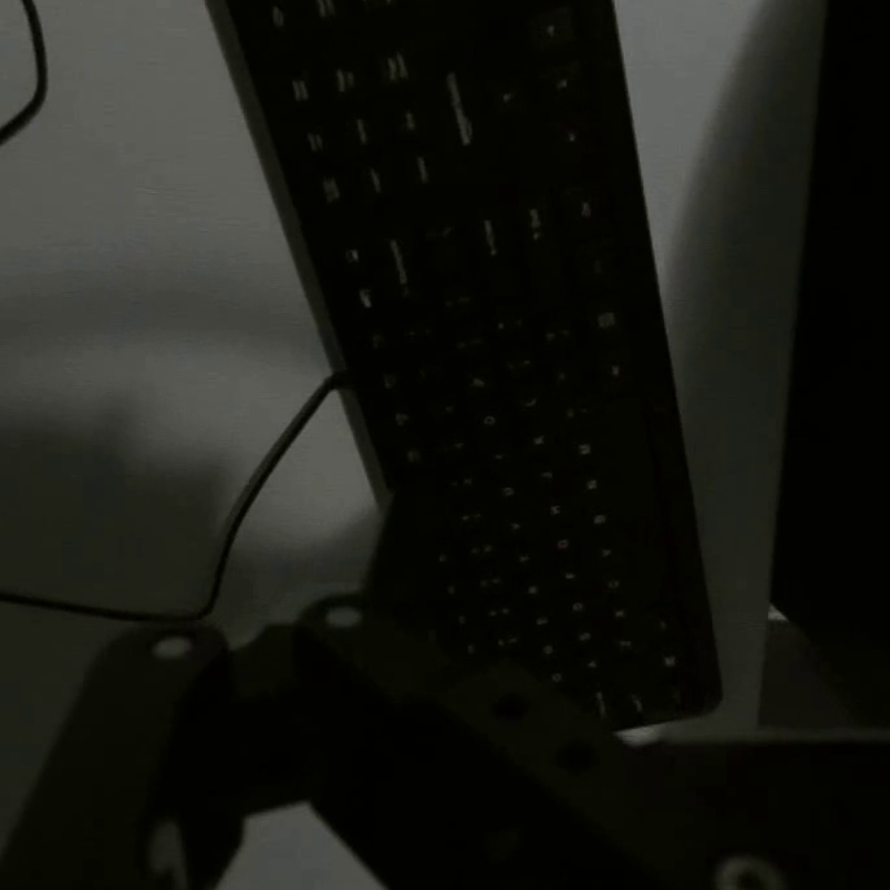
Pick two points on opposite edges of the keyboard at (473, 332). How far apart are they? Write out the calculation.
Actual span ≈ 13.7 cm
Edge pixels: (337, 355), (659, 303)
Span in the image = √((659 − 337)² + (355 − 303)²) = 326 px
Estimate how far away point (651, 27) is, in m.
0.356
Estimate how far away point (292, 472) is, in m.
0.461
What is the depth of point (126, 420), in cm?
45.3
